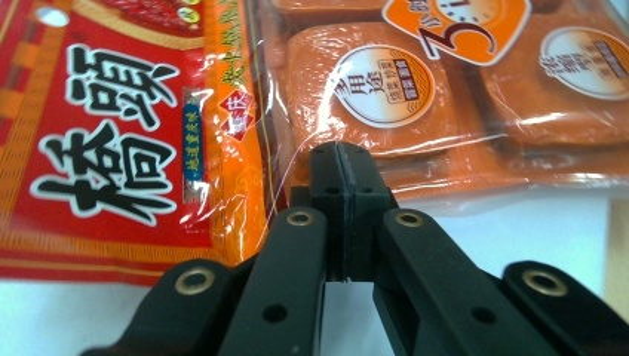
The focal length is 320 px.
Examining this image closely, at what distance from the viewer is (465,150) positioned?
0.471 ft

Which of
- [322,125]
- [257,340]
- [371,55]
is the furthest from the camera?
[371,55]

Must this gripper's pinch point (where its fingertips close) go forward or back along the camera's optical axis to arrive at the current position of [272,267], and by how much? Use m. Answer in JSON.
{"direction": "back", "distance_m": 0.050}

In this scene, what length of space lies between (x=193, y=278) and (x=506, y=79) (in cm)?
16.9

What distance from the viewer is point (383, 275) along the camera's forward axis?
0.082 metres

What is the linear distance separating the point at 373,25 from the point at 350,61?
3.0 cm

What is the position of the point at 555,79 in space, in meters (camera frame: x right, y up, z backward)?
(0.118, 0.049, -0.157)

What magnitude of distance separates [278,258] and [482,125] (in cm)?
12.7

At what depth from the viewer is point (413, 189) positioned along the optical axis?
0.420ft

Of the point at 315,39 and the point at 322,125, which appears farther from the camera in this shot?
the point at 315,39

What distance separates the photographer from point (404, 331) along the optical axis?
7.0 cm

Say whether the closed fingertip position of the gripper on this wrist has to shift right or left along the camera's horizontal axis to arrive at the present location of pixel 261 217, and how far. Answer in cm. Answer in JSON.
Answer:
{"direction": "left", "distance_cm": 2.8}

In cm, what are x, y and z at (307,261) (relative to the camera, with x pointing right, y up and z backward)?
(-0.1, -1.7, -6.4)

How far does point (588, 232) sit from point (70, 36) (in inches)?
9.99

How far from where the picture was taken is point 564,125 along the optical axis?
0.479 feet

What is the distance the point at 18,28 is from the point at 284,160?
0.136 m

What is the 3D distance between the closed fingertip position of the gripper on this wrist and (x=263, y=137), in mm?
43

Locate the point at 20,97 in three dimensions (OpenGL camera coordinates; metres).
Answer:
(-0.120, 0.033, -0.130)

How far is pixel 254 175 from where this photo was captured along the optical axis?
125mm

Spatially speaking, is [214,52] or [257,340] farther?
[214,52]

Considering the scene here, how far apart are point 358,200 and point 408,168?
5.5cm

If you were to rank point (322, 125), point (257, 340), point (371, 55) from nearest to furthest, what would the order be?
point (257, 340) < point (322, 125) < point (371, 55)

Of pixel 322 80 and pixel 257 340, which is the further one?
pixel 322 80

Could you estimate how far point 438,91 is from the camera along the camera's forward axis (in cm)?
15.3

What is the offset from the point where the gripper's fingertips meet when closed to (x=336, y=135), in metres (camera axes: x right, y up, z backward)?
(-0.001, 0.020, -0.022)

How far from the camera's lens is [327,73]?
14.9cm

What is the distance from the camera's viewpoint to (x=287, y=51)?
15.5 cm
